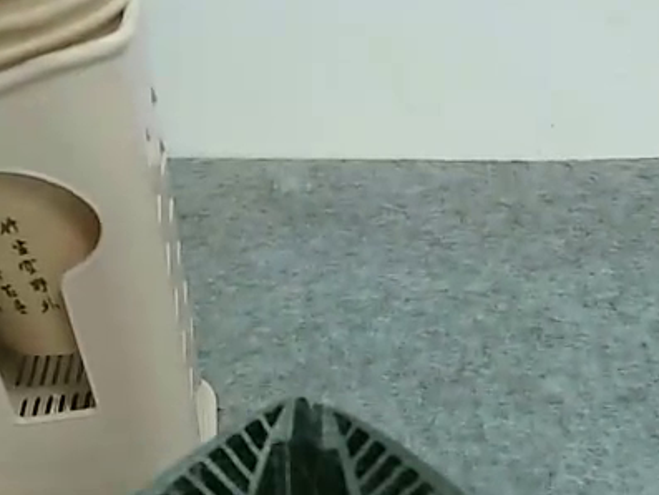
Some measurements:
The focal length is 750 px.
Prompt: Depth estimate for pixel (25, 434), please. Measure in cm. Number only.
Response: 21.6

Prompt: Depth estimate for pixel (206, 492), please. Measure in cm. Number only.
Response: 10.3

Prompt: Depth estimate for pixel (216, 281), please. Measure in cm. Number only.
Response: 36.2

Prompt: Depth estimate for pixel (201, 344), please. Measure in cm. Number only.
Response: 32.4

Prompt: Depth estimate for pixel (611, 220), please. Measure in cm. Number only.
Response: 39.7

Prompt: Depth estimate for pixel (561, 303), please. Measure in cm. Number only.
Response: 33.9

